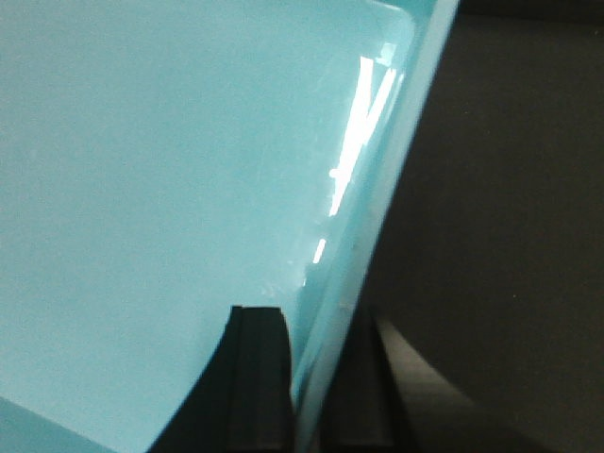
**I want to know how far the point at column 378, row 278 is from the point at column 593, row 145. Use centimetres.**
33.3 cm

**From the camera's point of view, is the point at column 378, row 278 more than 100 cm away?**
No

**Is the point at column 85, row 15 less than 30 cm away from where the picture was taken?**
Yes

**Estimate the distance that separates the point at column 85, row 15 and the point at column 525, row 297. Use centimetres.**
46.0 cm

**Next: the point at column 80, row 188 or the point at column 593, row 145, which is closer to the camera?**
The point at column 80, row 188

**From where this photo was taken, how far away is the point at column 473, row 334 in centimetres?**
46.5 cm

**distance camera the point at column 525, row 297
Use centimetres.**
48.2 cm

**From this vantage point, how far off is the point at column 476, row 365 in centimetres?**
44.7 cm

